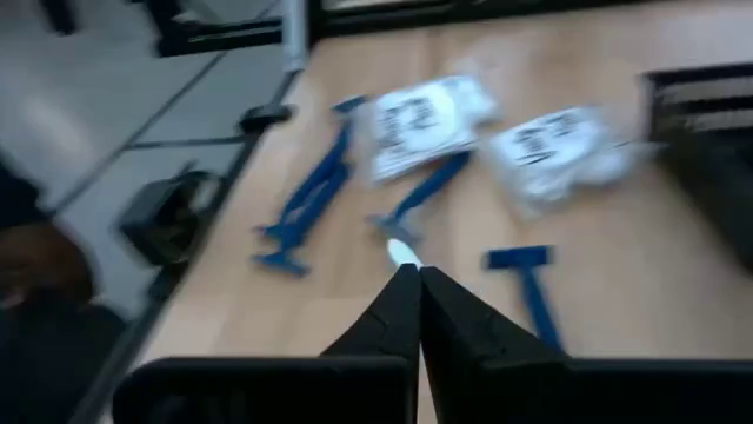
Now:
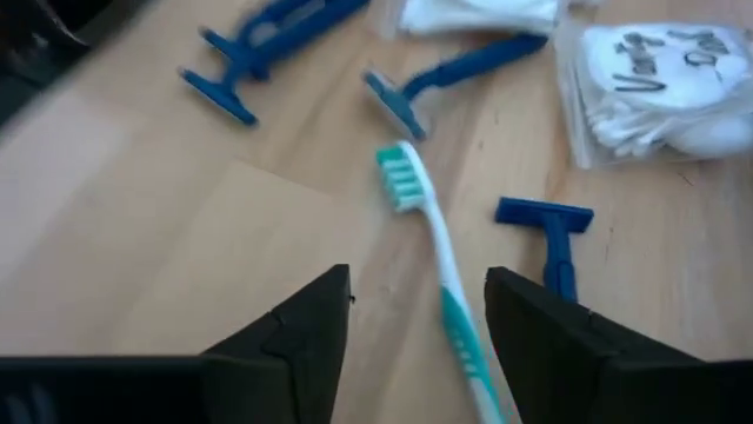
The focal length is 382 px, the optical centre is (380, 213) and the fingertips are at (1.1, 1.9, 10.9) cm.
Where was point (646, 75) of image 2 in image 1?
[541, 150]
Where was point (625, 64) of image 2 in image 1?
[522, 149]
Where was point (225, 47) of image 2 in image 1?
[273, 232]
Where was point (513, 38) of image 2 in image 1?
[450, 158]
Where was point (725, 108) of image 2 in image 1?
[597, 149]
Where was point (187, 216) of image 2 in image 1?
[287, 343]
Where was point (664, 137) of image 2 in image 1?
[572, 180]
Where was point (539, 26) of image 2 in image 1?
[462, 146]
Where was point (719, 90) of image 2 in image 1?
[587, 141]
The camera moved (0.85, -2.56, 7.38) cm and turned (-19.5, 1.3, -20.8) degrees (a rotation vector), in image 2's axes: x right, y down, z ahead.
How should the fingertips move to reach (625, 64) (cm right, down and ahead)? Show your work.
In image 1: (522, 149)
Lens distortion: small
Without the rotation = (522, 149) rotated by (19.5, -1.3, 20.8) degrees = (565, 68)
Parallax in x = 565 - 625 = -60 px
Pixels from centre = 565 - 380 = 185 px
Depth = (focal length * move right - pixels from centre * move ahead) / parallax = (382 * 0.85 - 185 * 7.38) / (-60) = (324.7 - 1365.3) / (-60) = -1040.6 / (-60) = 17.3 cm
Right of the camera ~ 11.2 cm
Down from the camera ~ -6.9 cm
From the fingertips = (right, down, depth) - fingertips = (11.2, -6.9, 17.3) - (1.1, 1.9, 10.9) = (10.1, -8.8, 6.4) cm
Between the fingers? no
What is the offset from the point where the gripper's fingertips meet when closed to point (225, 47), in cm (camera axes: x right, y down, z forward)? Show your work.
In image 1: (273, 232)
Lens distortion: small
Without the rotation = (273, 232) rotated by (19.5, -1.3, 20.8) degrees = (282, 57)
Parallax in x = 282 - 225 = 57 px
Pixels from centre = 282 - 380 = -98 px
Depth = (focal length * move right - pixels from centre * move ahead) / parallax = (382 * 0.85 - (-98) * 7.38) / 57 = (324.7 - (-723.24)) / 57 = 1047.94 / 57 = 18.4 cm
Right of the camera ~ -7.6 cm
Down from the camera ~ -8.1 cm
From the fingertips = (right, down, depth) - fingertips = (-7.6, -8.1, 18.4) - (1.1, 1.9, 10.9) = (-8.7, -10.0, 7.5) cm
Between the fingers? no
